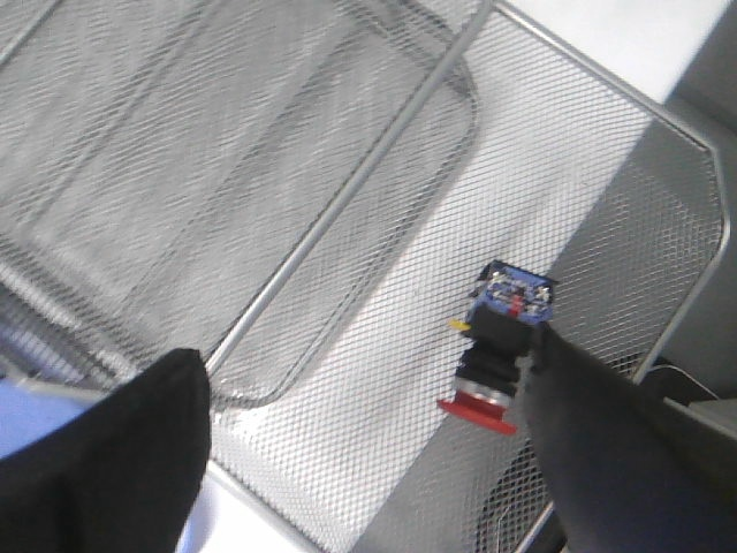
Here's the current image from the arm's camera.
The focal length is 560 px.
What's the distance from my viewpoint to the spot at (130, 301)?
roughly 0.377 m

Tell me how far it is between the spot at (160, 310) and the spot at (696, 45).
roughly 0.414 m

From the spot at (130, 301), how far is the spot at (111, 72)?
roughly 0.159 m

The spot at (171, 281) is how far from the spot at (468, 406)?
roughly 0.218 m

